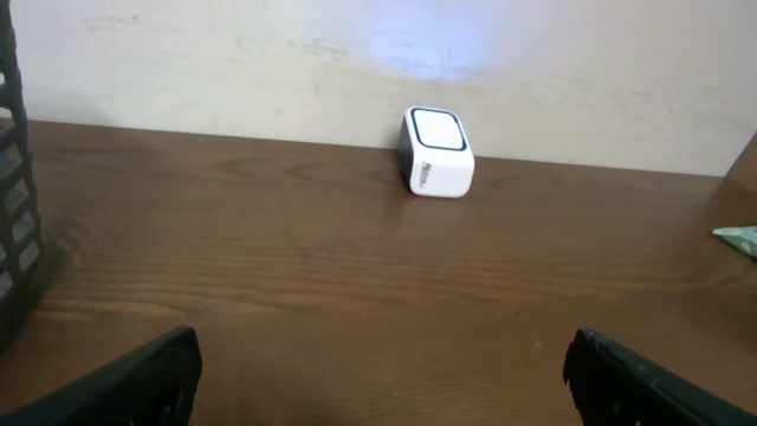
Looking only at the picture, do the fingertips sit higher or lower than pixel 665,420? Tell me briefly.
In the picture, the fingertips appear higher than pixel 665,420.

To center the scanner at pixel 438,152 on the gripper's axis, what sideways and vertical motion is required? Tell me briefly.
Move the gripper 73mm right and 76mm down.

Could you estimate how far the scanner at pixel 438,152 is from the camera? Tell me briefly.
Maybe 500mm.

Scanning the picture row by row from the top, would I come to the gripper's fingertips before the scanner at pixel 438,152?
No.

